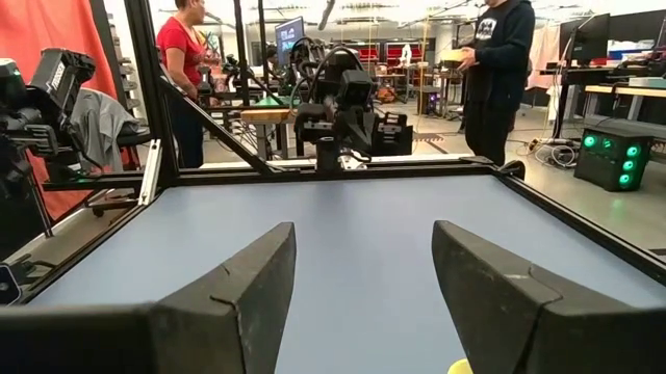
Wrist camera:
> How far away does point (103, 217) sit from the point where this was shot? Reply in plain English.
Its depth is about 255.3 cm.
> is the camera less than 20 cm away from point (355, 68)
(yes/no)
No
> Report the depth value at point (324, 337). Reply in plain English.
Point (324, 337) sits about 32.1 cm away.
> What's nearer the camera in this picture, point (111, 256) or point (630, 278)? Reply in plain English.
Point (630, 278), by the look of it.
> Distance from camera: which is greater, point (621, 240) or point (523, 58)? Reply in plain English.
Point (523, 58) is the more distant one.
